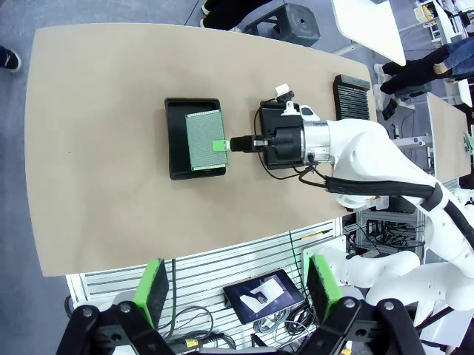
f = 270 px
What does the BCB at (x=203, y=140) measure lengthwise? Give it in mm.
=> Maybe 121mm.
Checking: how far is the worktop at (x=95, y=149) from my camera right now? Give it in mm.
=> It's 536mm away.
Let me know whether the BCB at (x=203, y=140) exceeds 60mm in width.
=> Yep.
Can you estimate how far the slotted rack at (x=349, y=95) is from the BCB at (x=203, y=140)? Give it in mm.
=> About 628mm apart.
